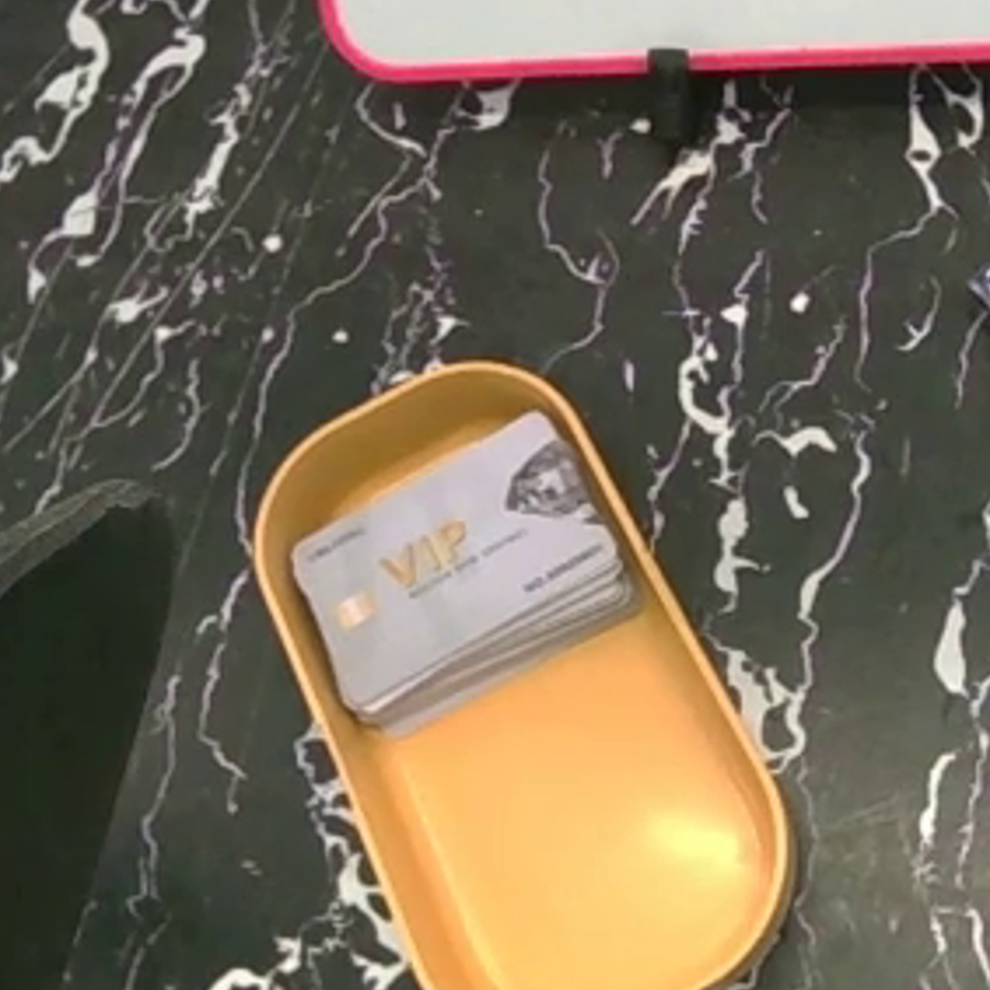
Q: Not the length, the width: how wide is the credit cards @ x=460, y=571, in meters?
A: The credit cards @ x=460, y=571 has a width of 0.086 meters.
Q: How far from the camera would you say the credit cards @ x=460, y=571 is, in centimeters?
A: Along the camera's viewing axis, the credit cards @ x=460, y=571 is 43.7 centimeters out.
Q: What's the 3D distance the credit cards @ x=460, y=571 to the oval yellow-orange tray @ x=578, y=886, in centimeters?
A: The estimated distance from the oval yellow-orange tray @ x=578, y=886 to the credit cards @ x=460, y=571 is 9.3 centimeters.
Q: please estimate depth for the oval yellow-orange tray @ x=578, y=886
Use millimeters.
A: Along the camera's viewing axis, the oval yellow-orange tray @ x=578, y=886 is 416 millimeters out.
